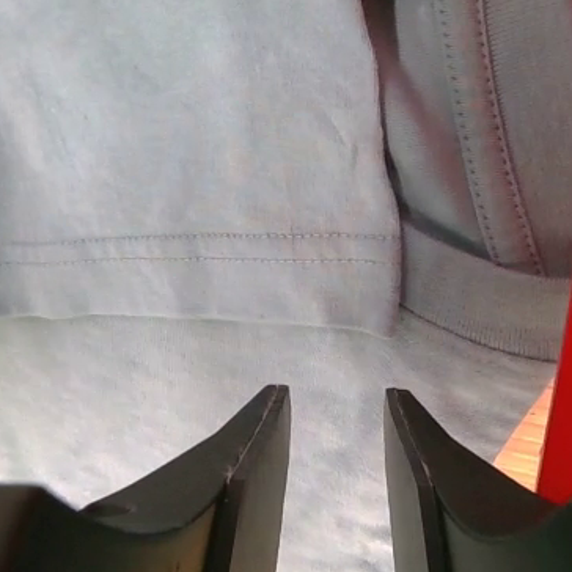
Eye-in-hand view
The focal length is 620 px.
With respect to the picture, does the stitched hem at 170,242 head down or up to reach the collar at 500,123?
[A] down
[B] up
[B]
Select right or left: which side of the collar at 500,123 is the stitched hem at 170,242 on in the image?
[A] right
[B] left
[B]
